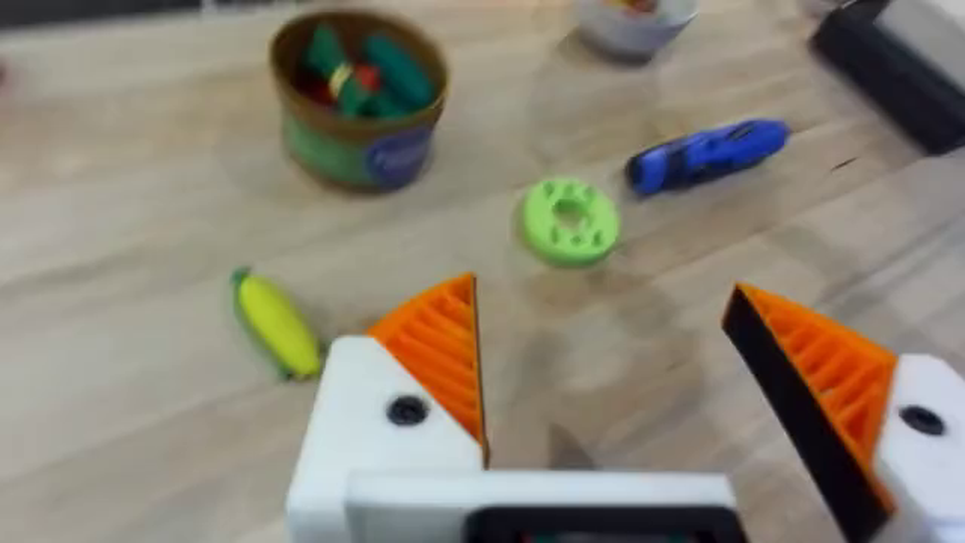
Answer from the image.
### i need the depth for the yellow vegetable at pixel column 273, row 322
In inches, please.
14.9 in

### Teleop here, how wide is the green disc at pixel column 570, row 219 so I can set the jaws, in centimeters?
9.0 cm

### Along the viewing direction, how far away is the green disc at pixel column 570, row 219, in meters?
0.511 m

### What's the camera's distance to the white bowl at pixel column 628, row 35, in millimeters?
613 mm

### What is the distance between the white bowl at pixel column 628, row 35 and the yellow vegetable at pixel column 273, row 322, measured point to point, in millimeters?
490 mm

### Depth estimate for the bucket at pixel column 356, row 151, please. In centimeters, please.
42.0 cm

